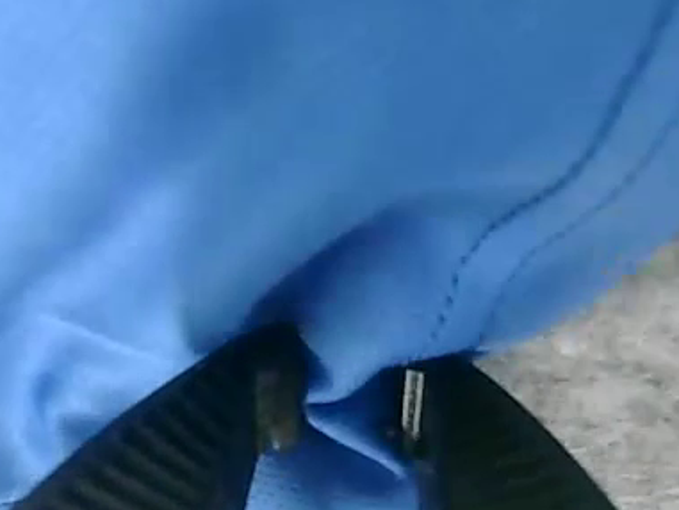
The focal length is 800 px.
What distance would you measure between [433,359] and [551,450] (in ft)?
0.075

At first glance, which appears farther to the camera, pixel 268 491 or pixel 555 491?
pixel 268 491

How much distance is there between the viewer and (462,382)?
0.375 ft

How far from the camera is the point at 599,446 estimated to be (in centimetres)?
13.8

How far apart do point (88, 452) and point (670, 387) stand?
0.084 meters

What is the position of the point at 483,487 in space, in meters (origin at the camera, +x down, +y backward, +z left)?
(0.027, -0.095, -0.017)

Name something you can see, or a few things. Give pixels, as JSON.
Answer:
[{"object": "blue shirt", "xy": [212, 57]}]

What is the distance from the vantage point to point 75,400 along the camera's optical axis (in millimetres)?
132

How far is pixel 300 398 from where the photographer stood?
0.401ft

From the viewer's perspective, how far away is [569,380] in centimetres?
12.3

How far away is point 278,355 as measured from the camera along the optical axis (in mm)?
118

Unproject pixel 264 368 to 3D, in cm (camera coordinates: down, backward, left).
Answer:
(1.6, -11.7, 1.1)

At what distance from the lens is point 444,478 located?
3.79 inches

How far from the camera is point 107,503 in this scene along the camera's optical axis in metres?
0.092

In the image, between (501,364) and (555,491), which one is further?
(501,364)

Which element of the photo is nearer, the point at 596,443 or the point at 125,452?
the point at 125,452
